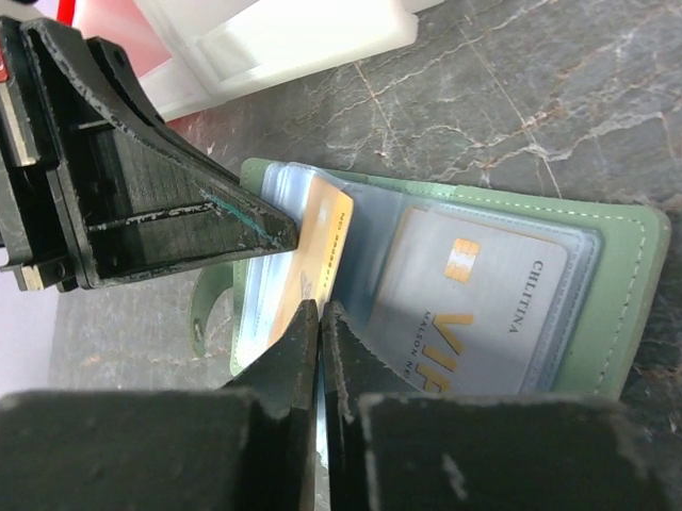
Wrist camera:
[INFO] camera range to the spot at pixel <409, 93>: 0.16m.
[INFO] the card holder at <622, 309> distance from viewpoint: 0.10m.
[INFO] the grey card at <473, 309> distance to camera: 0.12m.
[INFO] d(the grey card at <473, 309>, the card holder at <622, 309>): 0.04m.
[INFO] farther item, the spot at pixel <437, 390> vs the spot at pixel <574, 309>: The spot at pixel <437, 390>.
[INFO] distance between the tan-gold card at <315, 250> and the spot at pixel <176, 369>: 0.17m.
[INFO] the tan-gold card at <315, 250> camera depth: 0.17m.
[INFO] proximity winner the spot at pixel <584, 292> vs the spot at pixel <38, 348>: The spot at pixel <584, 292>.
